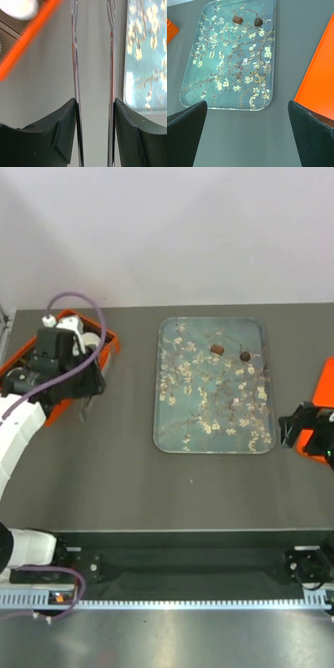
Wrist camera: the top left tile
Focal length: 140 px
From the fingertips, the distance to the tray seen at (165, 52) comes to 12.6 inches.
